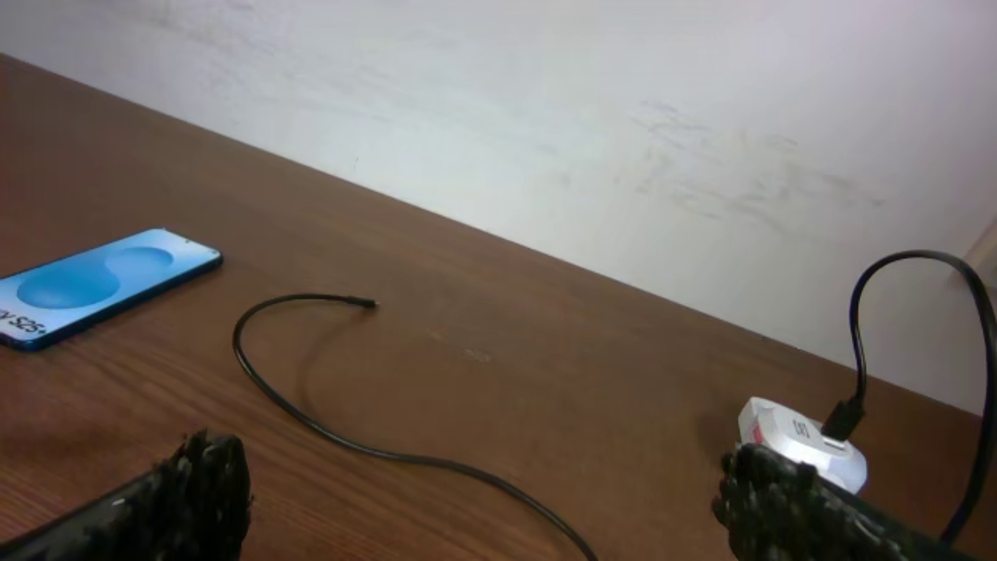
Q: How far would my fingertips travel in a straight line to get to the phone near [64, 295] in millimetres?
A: 385 millimetres
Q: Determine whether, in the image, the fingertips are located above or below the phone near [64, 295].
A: below
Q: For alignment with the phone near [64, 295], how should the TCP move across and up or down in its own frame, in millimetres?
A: 296 millimetres left; 81 millimetres down
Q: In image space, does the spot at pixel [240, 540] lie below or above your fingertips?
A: below
